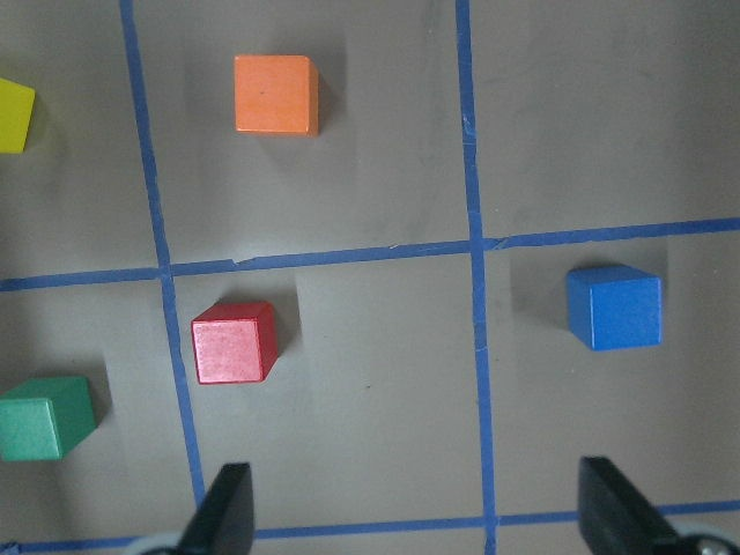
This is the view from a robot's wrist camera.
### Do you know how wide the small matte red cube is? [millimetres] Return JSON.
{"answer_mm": 61}

